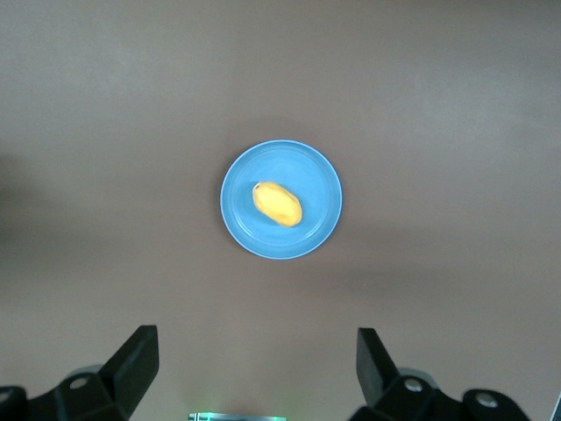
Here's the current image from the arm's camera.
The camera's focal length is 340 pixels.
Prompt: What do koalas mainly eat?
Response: Eucalyptus leaves

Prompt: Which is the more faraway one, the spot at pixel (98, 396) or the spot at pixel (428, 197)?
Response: spot at pixel (428, 197)

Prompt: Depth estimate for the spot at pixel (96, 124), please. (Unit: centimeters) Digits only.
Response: 53.4

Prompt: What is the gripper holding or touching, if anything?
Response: The gripper isn't holding or touching anything.

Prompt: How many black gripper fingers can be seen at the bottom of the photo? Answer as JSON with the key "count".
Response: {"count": 2}

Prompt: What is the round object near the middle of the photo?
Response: A blue plate

